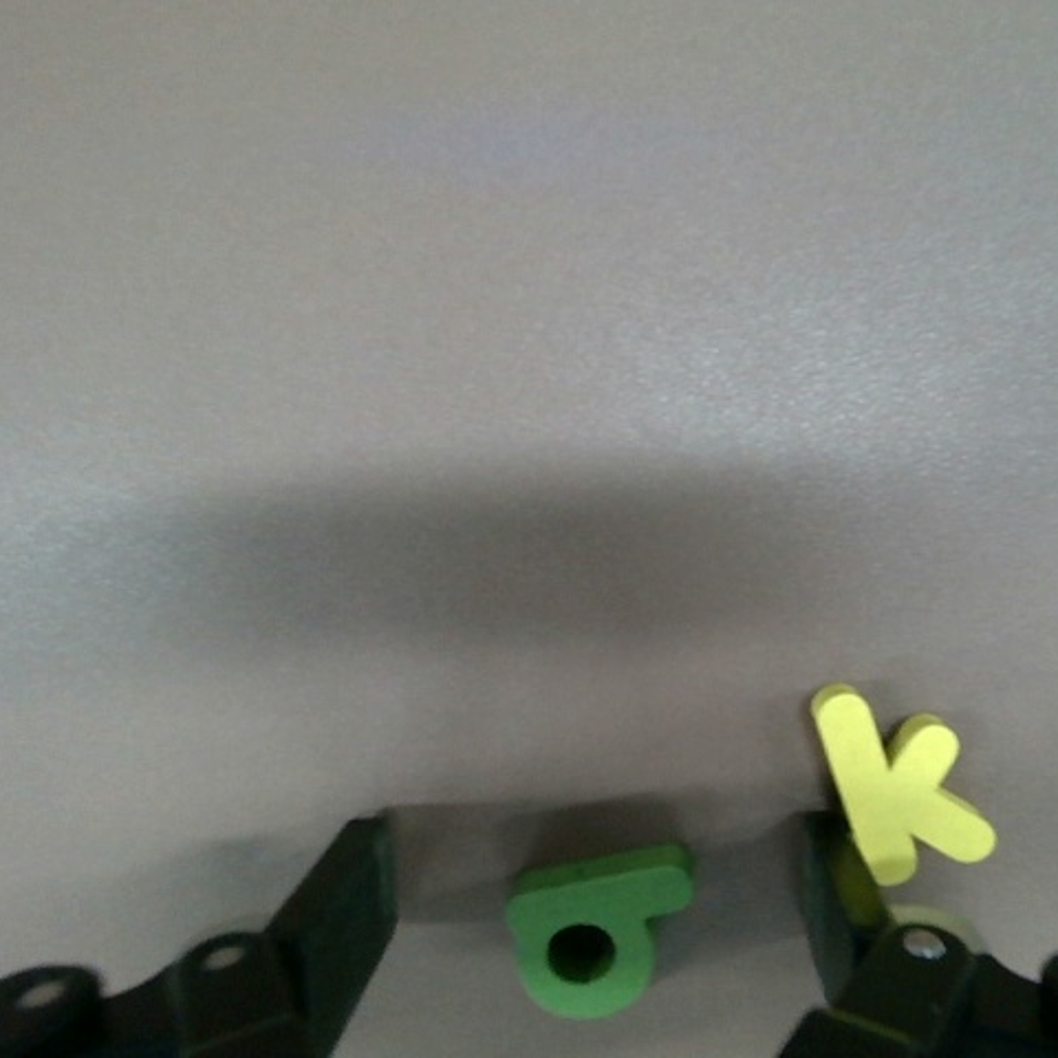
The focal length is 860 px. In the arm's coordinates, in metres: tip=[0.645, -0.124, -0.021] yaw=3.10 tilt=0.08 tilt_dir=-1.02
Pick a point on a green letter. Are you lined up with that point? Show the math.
Green letter: pixel (594, 931)
Spot straight below the gripper: (596, 842)
Gap right in the image: about 0.000 m
Gap up in the image: about -0.011 m
Image right, in the arm's axes = (cos(yaw), sin(yaw)) = (cos(3.10), sin(3.10)) = (-0.999, 0.042)
Image up, in the arm's axes = (-sin(yaw), cos(yaw)) = (-0.042, -0.999)
Move = gap right * image right + gap up * image up = 0.000 * (-0.999, 0.042) + (-0.011) * (-0.042, -0.999) = (0.000, 0.011) m
Goal = tip + move = (0.645, -0.124) + (0.000, 0.011) = (0.645, -0.113) m
Length of the move = sqrt(0.000^2 + 0.011^2) = 0.011 m
Lined up (within 0.02 m)? 0.011 < 0.02, so yes
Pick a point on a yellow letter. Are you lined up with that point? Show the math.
Yellow letter: pixel (902, 790)
Spot straight below the gripper: (596, 842)
Gap right in the image: about 0.053 m
Gap up in the image: about 0.017 m
Image right, in the arm's axes = (cos(yaw), sin(yaw)) = (cos(3.10), sin(3.10)) = (-0.999, 0.042)
Image up, in the arm's axes = (-sin(yaw), cos(yaw)) = (-0.042, -0.999)
Move = gap right * image right + gap up * image up = 0.053 * (-0.999, 0.042) + 0.017 * (-0.042, -0.999) = (-0.054, -0.015) m
Goal = tip + move = (0.645, -0.124) + (-0.054, -0.015) = (0.591, -0.139) m
Length of the move = sqrt((-0.054)^2 + (-0.015)^2) = 0.056 m
Lined up (within 0.02 m)? 0.056 >= 0.02, so no
